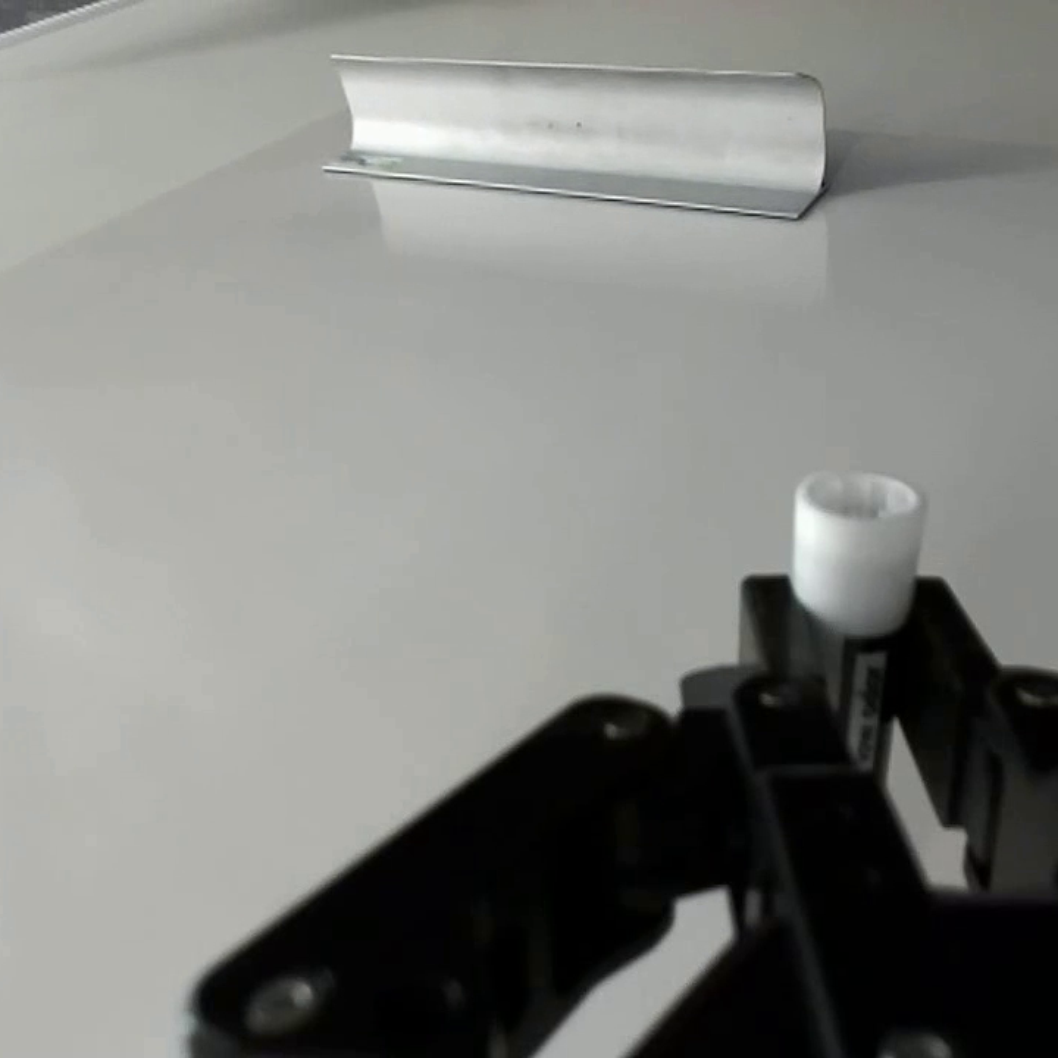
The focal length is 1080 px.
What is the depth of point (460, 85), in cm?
59.2
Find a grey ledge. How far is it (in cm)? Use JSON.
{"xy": [579, 134], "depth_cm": 57.1}
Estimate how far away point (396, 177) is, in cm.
61.8
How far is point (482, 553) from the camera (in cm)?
33.6
